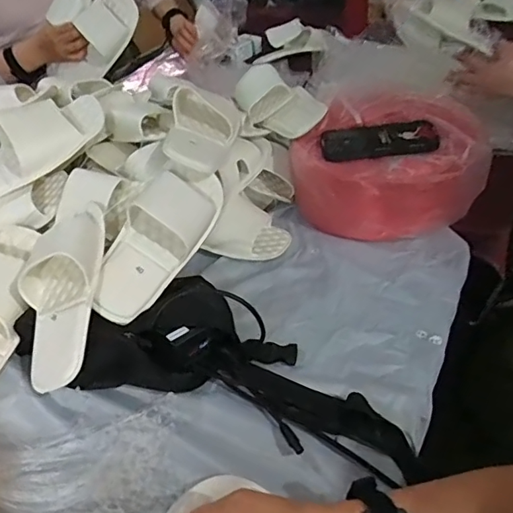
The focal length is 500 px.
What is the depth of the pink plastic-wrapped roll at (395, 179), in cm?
76.2
